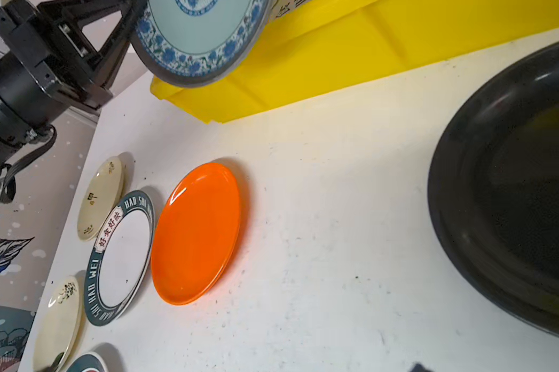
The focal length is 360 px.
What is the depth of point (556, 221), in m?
0.189
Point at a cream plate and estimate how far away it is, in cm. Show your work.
Pixel: (104, 187)
Endpoints: (79, 237), (120, 160)
Span in pixels = √((120 − 79)² + (237 − 160)²) = 87 px
True span ≈ 15.1 cm
Distance from the camera = focal length × true span ÷ span in pixels = 360 × 15.1 ÷ 87 = 62.5 cm
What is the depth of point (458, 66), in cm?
25.9
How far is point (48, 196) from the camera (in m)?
0.842
